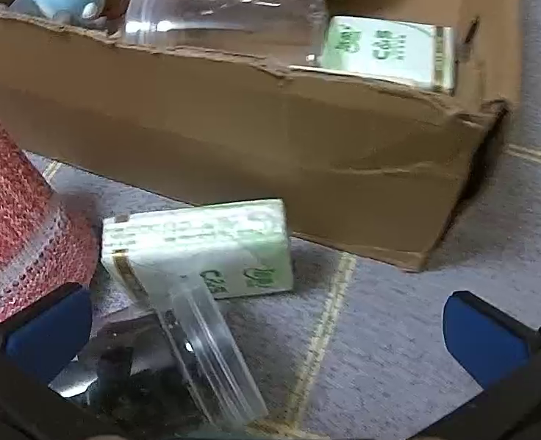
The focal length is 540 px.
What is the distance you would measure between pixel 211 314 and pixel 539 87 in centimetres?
21.8

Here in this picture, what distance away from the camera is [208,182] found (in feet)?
0.69

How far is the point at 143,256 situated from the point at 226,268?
0.03 metres

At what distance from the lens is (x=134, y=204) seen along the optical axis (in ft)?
0.80

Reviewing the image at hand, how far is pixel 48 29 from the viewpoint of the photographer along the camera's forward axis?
15.2 centimetres

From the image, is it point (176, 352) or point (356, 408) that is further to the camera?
point (356, 408)

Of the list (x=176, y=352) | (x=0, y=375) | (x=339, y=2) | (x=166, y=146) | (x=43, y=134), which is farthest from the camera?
(x=339, y=2)

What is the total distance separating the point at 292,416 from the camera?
197 millimetres

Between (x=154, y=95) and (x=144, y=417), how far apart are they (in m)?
0.10

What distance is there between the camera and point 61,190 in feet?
0.81

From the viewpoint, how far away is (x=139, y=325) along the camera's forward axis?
0.18 metres

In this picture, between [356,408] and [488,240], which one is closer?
[356,408]

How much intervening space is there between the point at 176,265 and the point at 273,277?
0.04 m

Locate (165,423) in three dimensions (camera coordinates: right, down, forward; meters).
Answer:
(-0.033, 0.065, 0.163)

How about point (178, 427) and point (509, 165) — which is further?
point (509, 165)

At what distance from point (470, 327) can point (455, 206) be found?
6.3 cm

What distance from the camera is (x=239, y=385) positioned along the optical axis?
16.2cm

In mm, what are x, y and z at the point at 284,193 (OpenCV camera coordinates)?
(5, -9, 195)

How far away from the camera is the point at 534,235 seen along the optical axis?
8.95 inches

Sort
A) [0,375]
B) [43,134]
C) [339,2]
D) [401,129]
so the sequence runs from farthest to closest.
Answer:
[339,2], [43,134], [401,129], [0,375]

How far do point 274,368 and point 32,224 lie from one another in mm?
105

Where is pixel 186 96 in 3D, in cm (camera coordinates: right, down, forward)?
(-2.5, -3.7, 16.0)

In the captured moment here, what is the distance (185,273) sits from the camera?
189 millimetres
